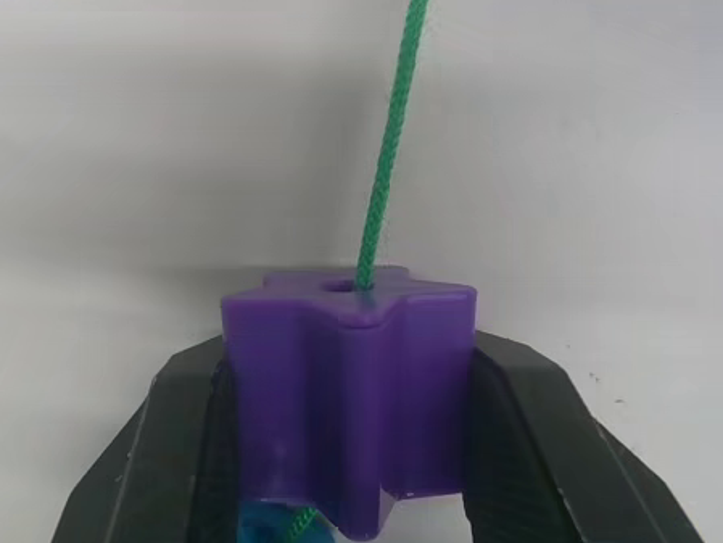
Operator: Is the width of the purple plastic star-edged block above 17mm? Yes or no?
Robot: Yes
